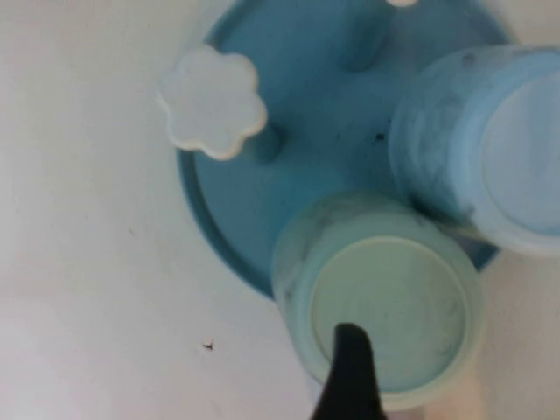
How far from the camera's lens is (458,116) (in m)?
0.164

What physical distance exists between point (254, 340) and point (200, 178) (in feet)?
0.323

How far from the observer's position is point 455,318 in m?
0.160

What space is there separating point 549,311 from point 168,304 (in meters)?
0.215

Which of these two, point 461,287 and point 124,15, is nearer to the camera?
point 461,287

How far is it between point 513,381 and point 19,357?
28.5 centimetres

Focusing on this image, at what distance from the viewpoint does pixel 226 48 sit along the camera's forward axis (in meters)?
0.301

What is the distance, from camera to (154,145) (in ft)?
1.002

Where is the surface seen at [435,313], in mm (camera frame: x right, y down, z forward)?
(47, 28, 161)

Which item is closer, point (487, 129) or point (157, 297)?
point (487, 129)

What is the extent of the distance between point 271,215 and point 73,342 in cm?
13.8

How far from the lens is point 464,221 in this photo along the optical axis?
173 millimetres

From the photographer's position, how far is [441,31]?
0.974 feet

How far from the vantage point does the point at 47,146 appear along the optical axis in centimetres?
30.9

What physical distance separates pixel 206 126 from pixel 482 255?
0.631ft

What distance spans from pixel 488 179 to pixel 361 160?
14.2 centimetres

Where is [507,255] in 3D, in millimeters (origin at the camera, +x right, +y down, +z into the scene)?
(128, 19, 298)

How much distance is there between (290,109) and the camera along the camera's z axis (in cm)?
30.1

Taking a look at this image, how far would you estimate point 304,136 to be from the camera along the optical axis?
302 millimetres

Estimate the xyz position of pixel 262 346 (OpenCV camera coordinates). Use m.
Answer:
(-0.009, 0.072, 0.307)

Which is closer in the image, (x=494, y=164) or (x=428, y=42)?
(x=494, y=164)
